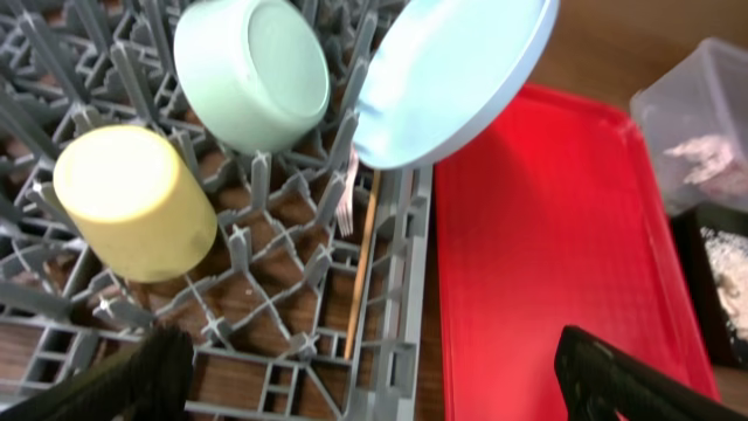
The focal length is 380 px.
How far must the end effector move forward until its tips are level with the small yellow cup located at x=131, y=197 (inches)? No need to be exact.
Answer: approximately 4 inches
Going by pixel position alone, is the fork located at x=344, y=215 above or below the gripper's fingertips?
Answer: above
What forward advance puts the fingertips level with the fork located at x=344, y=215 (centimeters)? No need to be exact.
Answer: approximately 21 centimeters
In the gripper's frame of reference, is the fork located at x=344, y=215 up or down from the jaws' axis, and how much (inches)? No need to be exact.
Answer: 3 inches down
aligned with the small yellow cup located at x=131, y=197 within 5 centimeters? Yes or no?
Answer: no
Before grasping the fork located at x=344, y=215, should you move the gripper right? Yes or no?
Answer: no
